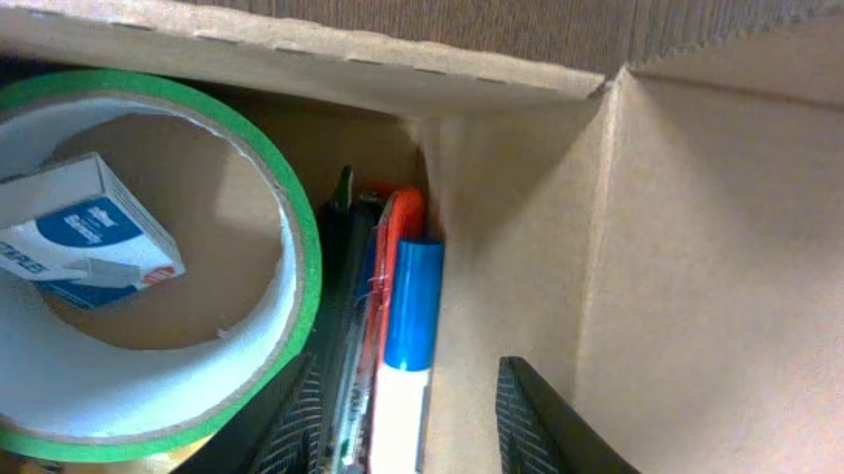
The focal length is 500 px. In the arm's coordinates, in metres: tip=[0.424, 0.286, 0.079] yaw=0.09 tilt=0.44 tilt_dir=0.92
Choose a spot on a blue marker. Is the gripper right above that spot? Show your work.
Blue marker: at (409, 344)
Where the gripper would land: (353, 295)
Error right in the picture ≈ 0.015 m
Error up in the picture ≈ -0.015 m
Picture right, in the arm's axes = (cos(yaw), sin(yaw)) = (cos(0.09), sin(0.09)) = (0.996, 0.090)
Picture up, in the arm's axes = (-sin(yaw), cos(yaw)) = (-0.090, 0.996)
Move = error right · picture right + error up · picture up = 0.015 · (0.996, 0.090) + (-0.015) · (-0.090, 0.996) = (0.016, -0.014) m
Goal = tip + move = (0.424, 0.286) + (0.016, -0.014) = (0.440, 0.272) m
Length of the move = √(0.016² + (-0.014)²) = 0.021 m
Lined up (within 0.02 m)? 0.021 ≥ 0.02, so no
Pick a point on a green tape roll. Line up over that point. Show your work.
Green tape roll: at (59, 85)
Where the gripper would land: (353, 295)
Error right in the picture ≈ -0.065 m
Error up in the picture ≈ 0.055 m
Picture right, in the arm's axes = (cos(yaw), sin(yaw)) = (cos(0.09), sin(0.09)) = (0.996, 0.090)
Picture up, in the arm's axes = (-sin(yaw), cos(yaw)) = (-0.090, 0.996)
Move = error right · picture right + error up · picture up = -0.065 · (0.996, 0.090) + 0.055 · (-0.090, 0.996) = (-0.070, 0.049) m
Goal = tip + move = (0.424, 0.286) + (-0.070, 0.049) = (0.354, 0.335) m
Length of the move = √((-0.070)² + 0.049²) = 0.085 m
Lined up before moving (within 0.02 m)? 0.085 ≥ 0.02, so no
